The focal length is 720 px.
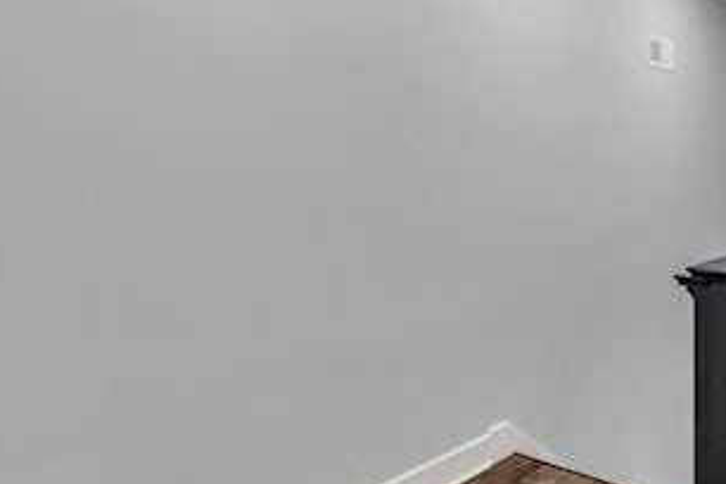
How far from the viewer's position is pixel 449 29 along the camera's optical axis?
109 inches

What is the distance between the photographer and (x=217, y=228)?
7.20 ft

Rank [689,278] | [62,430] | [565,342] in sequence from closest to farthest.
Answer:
[62,430] → [689,278] → [565,342]

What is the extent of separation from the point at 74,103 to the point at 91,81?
2.7 inches

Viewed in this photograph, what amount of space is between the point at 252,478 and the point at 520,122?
1.80 metres

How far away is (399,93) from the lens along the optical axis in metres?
2.62

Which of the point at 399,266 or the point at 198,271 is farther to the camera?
the point at 399,266

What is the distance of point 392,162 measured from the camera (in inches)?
103

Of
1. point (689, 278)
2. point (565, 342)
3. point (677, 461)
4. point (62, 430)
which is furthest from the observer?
point (677, 461)

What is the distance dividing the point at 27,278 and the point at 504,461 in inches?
79.3

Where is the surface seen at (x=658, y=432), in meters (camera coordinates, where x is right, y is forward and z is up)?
(1.79, 4.19, -1.16)

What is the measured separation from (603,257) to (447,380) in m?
1.35

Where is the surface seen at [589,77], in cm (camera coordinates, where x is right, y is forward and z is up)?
(118, 353, 86)

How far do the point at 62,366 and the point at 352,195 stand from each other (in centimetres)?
99

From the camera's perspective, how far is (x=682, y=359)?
14.5 feet

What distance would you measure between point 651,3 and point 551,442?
257cm

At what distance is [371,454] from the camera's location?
2.63 m

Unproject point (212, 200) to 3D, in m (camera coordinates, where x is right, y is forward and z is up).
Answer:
(-0.41, 2.18, 0.13)

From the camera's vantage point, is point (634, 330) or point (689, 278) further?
point (634, 330)

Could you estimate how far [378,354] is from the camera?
2.63 metres

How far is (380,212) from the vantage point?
2.60 metres

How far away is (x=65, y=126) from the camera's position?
1914 millimetres

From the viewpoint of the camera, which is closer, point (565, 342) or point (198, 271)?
point (198, 271)
